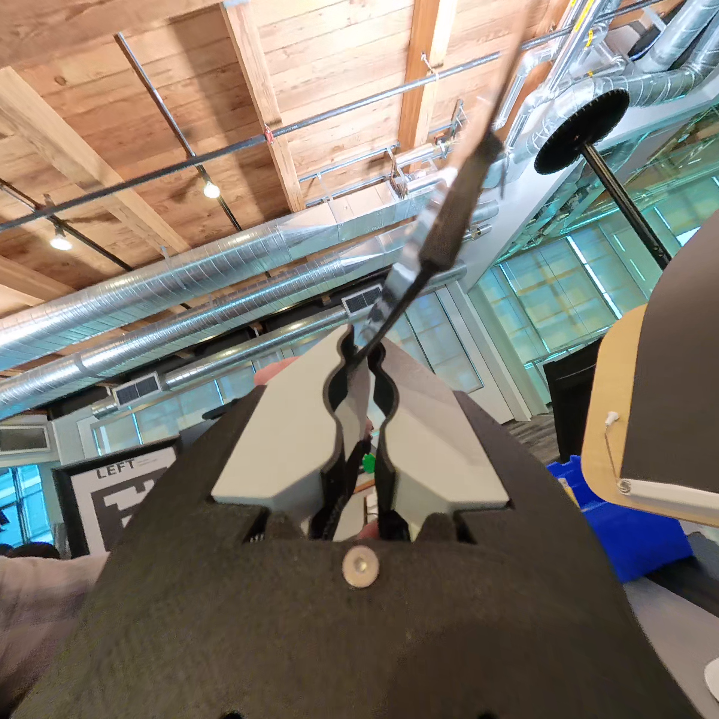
**Question:** Tell me how far it is between pixel (x=49, y=351) and pixel (x=266, y=98).
1. 3.0 m
2. 6.3 m
3. 1.4 m
4. 0.7 m
**Answer:** 1

**Question:** Pixel (x=516, y=424) is how far from the camera?
1. 5.0 m
2. 3.4 m
**Answer:** 1

**Question:** Work out which of pixel (x=403, y=6) and pixel (x=671, y=603) is closer to the camera.
1. pixel (x=403, y=6)
2. pixel (x=671, y=603)
**Answer:** 2

**Question:** How far from the camera would you say pixel (x=124, y=355) is?
1. 1.8 m
2. 3.4 m
**Answer:** 2

**Question:** Which of pixel (x=266, y=98) and pixel (x=49, y=351) is at the greater distance from the camera?
1. pixel (x=266, y=98)
2. pixel (x=49, y=351)
**Answer:** 2

